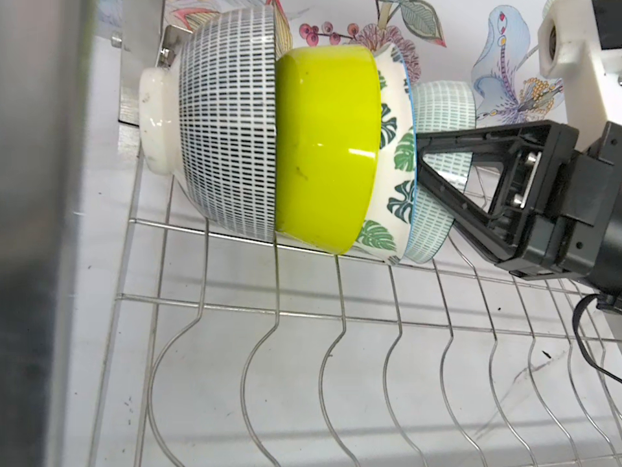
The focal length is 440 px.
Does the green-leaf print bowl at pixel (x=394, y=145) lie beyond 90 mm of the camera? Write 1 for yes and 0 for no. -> 1
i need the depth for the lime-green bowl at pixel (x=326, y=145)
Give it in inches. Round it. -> Somewhere near 8 in.
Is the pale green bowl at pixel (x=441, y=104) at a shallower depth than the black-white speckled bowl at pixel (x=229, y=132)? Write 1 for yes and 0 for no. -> 0
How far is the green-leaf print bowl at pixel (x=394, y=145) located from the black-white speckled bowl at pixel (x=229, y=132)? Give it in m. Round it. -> About 0.08 m apart.
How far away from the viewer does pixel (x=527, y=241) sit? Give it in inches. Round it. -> It's about 7 in away.
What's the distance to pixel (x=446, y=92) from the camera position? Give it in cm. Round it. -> About 25 cm.
